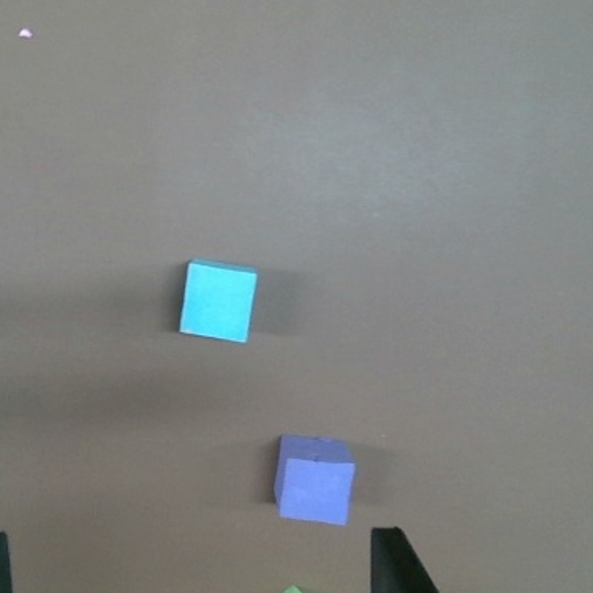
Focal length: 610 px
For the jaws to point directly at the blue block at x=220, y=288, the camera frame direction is up.
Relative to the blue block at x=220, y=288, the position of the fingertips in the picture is lower.
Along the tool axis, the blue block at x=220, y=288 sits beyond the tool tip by 36.4cm.
